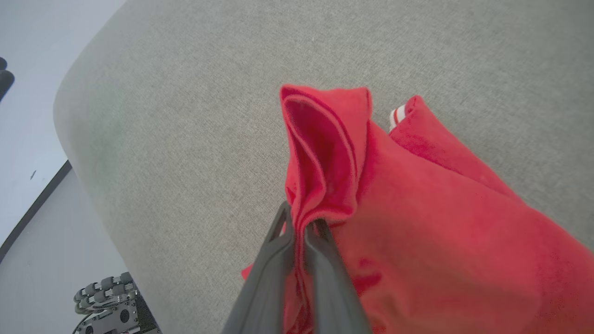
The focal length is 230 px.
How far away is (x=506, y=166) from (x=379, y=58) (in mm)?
119

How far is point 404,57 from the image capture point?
0.181 metres

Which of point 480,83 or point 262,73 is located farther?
point 262,73

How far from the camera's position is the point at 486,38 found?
0.561 feet

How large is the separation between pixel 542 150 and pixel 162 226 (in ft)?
0.986

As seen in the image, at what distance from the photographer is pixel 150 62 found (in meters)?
0.281

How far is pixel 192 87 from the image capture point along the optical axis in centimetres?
23.9

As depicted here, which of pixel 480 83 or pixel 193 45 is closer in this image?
pixel 480 83

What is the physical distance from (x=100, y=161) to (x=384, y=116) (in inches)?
12.51

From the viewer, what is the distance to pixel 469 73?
0.537 feet

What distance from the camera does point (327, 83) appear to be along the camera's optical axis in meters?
0.191

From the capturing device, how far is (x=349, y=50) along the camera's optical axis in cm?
19.6

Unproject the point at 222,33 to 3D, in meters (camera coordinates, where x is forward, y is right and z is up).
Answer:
(0.252, -0.082, 0.150)

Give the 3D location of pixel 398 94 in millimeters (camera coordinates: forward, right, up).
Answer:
(172, 78, 55)

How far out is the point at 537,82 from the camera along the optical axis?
0.151m

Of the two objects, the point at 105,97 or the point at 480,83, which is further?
the point at 105,97

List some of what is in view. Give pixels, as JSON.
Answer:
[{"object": "garment", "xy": [441, 232]}]
